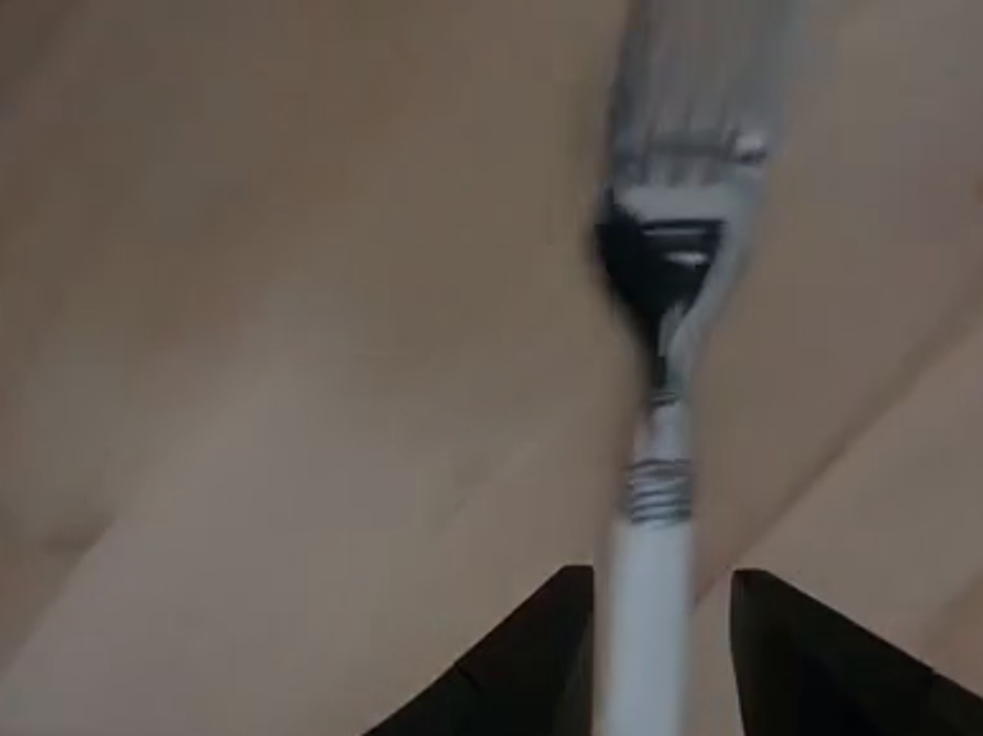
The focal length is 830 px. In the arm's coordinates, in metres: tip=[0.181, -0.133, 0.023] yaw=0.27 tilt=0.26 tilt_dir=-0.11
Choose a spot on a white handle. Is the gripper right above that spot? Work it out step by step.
White handle: pixel (653, 597)
Going straight down, the gripper lands at: (614, 501)
Gap right in the picture ≈ 0.007 m
Gap up in the picture ≈ -0.017 m
Picture right, in the arm's axes = (cos(yaw), sin(yaw)) = (cos(0.27), sin(0.27)) = (0.964, 0.267)
Picture up, in the arm's axes = (-sin(yaw), cos(yaw)) = (-0.267, 0.964)
Move = gap right × picture right + gap up × picture up = 0.007 × (0.964, 0.267) + (-0.017) × (-0.267, 0.964) = (0.011, -0.015) m
Goal = tip + move = (0.181, -0.133) + (0.011, -0.015) = (0.192, -0.148) m
Distance to move = √(0.011² + (-0.015)²) = 0.019 m
Lined up (within 0.02 m)? 0.019 < 0.02, so yes
